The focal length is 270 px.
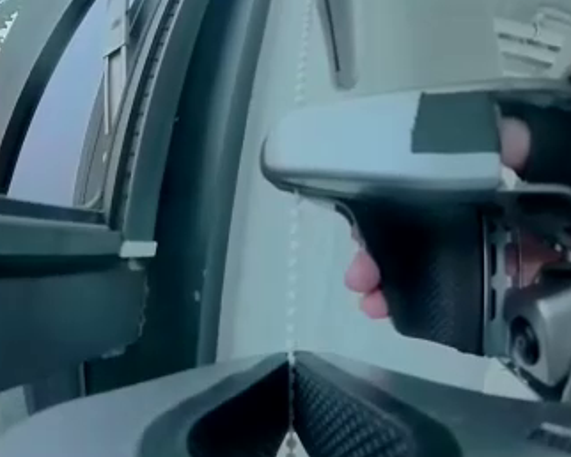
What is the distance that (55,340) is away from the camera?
0.125 meters

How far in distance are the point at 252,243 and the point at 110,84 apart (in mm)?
200

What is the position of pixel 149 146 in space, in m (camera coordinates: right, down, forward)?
(-0.096, -0.058, 0.171)

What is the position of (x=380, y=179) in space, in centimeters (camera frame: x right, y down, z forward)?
(3.4, -1.7, 9.1)

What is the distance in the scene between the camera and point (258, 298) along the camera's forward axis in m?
0.223

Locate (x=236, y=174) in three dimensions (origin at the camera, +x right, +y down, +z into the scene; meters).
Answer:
(-0.043, -0.047, 0.228)

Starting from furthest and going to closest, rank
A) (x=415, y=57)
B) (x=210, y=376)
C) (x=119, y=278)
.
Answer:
(x=415, y=57) > (x=119, y=278) > (x=210, y=376)

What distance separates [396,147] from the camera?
0.282 ft

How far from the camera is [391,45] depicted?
0.208 meters

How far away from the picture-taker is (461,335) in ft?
0.363

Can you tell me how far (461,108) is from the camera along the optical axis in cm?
7.5

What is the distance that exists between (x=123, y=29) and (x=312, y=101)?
8.03 inches

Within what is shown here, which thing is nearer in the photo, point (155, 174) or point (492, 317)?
point (492, 317)

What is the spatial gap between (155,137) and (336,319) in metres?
0.197

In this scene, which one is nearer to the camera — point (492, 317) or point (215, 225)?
point (492, 317)

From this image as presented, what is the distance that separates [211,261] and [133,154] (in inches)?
3.84

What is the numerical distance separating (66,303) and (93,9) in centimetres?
35.7

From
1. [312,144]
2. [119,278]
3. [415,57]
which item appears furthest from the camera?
[415,57]

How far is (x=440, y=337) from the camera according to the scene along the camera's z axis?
11.5cm

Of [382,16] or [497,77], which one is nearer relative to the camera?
[497,77]

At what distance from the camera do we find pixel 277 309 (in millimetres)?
220

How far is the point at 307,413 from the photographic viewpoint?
75 millimetres

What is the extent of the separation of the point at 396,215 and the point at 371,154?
0.128 ft
